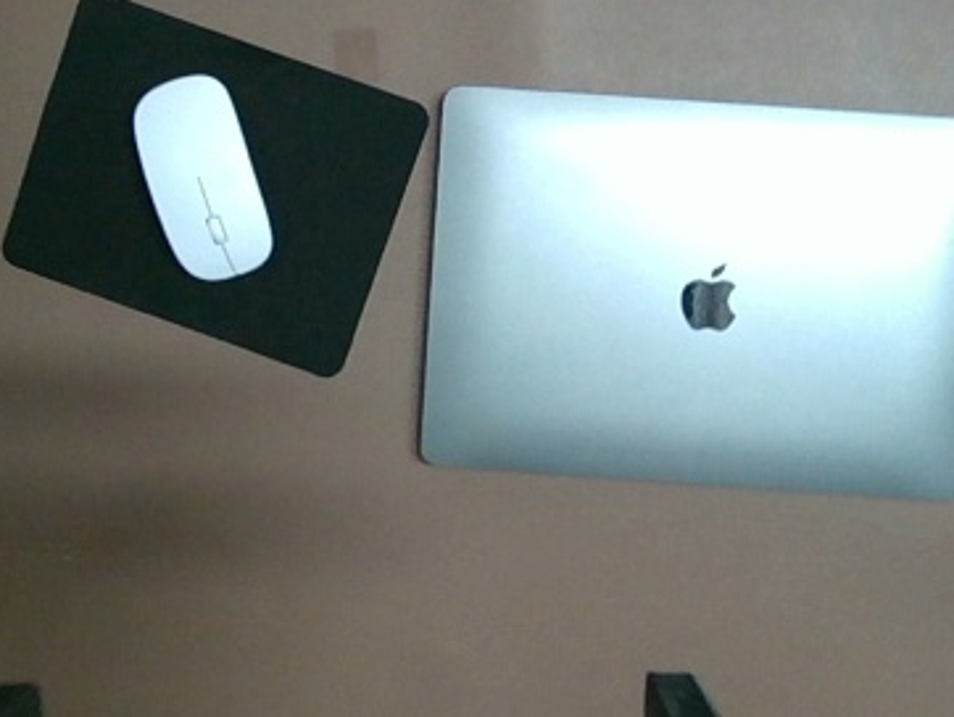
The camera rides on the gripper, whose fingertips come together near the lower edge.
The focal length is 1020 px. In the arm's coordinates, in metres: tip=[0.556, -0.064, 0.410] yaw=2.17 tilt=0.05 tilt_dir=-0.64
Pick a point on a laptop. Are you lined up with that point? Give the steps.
Laptop: at (689, 291)
Where the gripper would land: (433, 348)
Gap right in the image: about 0.142 m
Gap up in the image: about 0.030 m
Image right, in the arm's axes = (cos(yaw), sin(yaw)) = (cos(2.17), sin(2.17)) = (-0.564, 0.826)
Image up, in the arm's axes = (-sin(yaw), cos(yaw)) = (-0.826, -0.564)
Move = gap right * image right + gap up * image up = 0.142 * (-0.564, 0.826) + 0.030 * (-0.826, -0.564) = (-0.105, 0.100) m
Target = tip + move = (0.556, -0.064) + (-0.105, 0.100) = (0.451, 0.036) m
Distance to move = sqrt((-0.105)^2 + 0.100^2) = 0.145 m
Lined up (within 0.02 m)? 0.145 >= 0.02, so no
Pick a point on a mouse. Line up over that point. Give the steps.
Mouse: at (191, 146)
Where the gripper would land: (433, 348)
Gap right in the image: about -0.128 m
Gap up in the image: about 0.113 m
Image right, in the arm's axes = (cos(yaw), sin(yaw)) = (cos(2.17), sin(2.17)) = (-0.564, 0.826)
Image up, in the arm's axes = (-sin(yaw), cos(yaw)) = (-0.826, -0.564)
Move = gap right * image right + gap up * image up = -0.128 * (-0.564, 0.826) + 0.113 * (-0.826, -0.564) = (-0.021, -0.169) m
Target = tip + move = (0.556, -0.064) + (-0.021, -0.169) = (0.535, -0.233) m
Distance to move = sqrt((-0.021)^2 + (-0.169)^2) = 0.170 m
Lined up before the move (within 0.02 m)? 0.170 >= 0.02, so no
